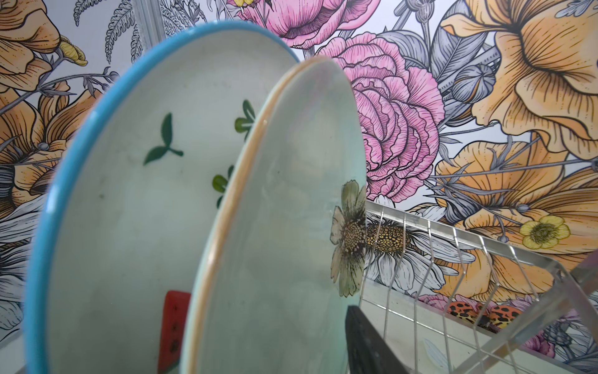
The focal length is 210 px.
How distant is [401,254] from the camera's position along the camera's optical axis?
1.576ft

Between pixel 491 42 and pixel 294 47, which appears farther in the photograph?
pixel 294 47

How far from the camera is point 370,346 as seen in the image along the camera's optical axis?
6.7cm

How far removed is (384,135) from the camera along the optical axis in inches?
15.93

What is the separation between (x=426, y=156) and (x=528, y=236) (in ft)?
0.718

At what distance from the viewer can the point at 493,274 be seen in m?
0.427

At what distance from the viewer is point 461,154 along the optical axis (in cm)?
36.5

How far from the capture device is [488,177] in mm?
362

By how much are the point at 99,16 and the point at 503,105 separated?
0.748 metres

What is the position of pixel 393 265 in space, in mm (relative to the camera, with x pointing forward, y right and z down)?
(523, 252, 157)

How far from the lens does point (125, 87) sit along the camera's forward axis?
60mm

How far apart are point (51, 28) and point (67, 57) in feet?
0.133

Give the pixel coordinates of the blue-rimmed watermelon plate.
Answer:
[129, 210]

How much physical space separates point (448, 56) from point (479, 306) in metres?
0.492

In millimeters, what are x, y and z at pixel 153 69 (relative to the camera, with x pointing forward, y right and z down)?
(65, -43, -37)

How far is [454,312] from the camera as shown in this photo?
50.9 cm

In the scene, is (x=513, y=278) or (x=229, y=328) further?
(x=513, y=278)

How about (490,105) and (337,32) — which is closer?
(490,105)
